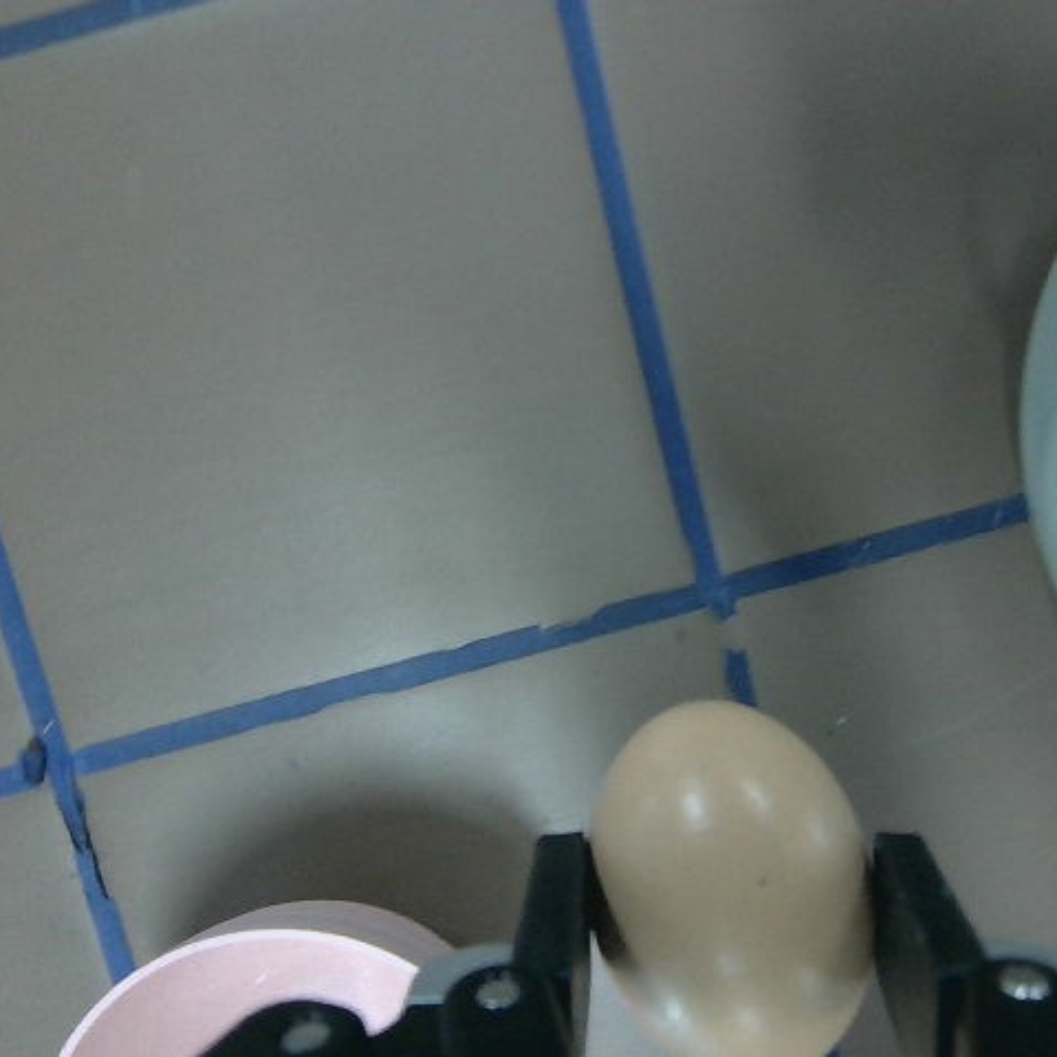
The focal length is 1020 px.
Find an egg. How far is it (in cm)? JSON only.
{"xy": [727, 837], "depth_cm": 14.4}
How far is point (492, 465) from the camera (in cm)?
35.6
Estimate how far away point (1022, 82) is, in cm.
34.9
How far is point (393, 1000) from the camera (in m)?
0.363
